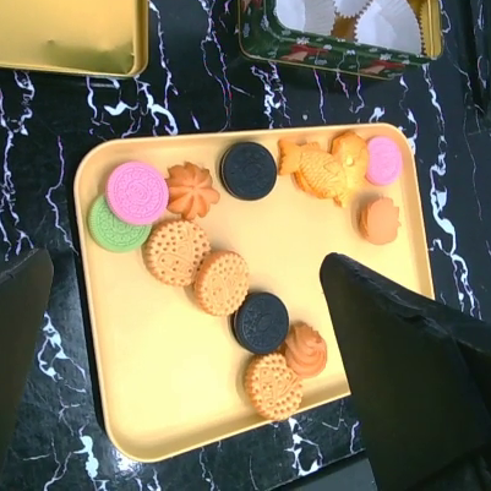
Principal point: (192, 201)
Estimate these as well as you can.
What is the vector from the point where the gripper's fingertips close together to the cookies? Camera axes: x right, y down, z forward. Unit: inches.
(0.8, 1.5, 7.6)
